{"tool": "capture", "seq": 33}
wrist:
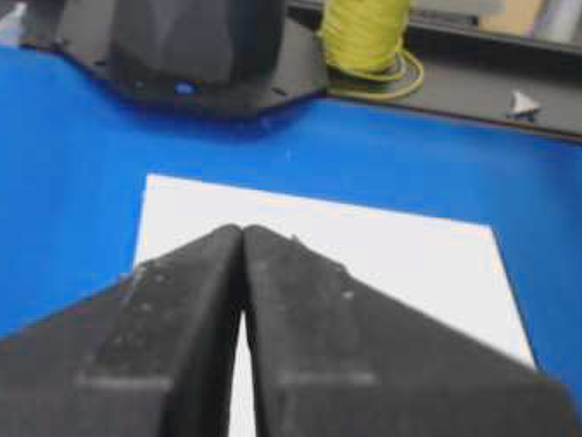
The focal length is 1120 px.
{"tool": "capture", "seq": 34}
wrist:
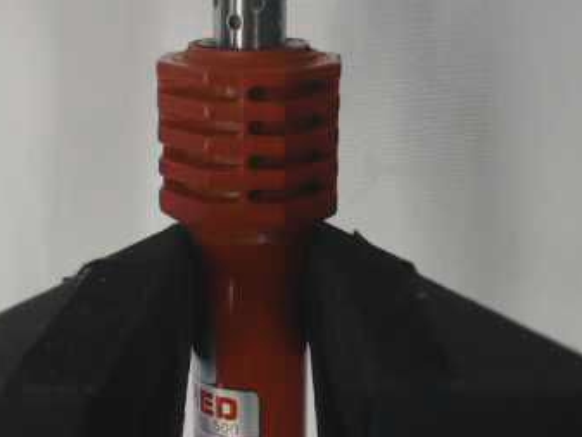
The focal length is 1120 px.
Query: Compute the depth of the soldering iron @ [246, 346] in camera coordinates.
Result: ~0.152 meters
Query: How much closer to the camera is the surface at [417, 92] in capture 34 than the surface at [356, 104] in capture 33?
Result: 0.560 meters
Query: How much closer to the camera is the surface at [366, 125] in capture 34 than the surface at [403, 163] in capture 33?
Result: 0.495 meters
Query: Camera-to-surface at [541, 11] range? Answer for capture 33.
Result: ~2.394 meters
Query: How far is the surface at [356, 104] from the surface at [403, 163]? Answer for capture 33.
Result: ~0.081 meters
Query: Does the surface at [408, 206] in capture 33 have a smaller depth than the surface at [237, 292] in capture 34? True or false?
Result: false
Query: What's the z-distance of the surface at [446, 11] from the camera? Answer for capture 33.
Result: ~1.177 meters
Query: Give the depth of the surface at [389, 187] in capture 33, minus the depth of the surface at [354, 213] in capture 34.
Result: 0.457 meters
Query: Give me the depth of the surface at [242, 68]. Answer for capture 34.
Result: ~0.143 meters
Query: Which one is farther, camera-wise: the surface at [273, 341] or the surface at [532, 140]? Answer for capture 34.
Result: the surface at [532, 140]
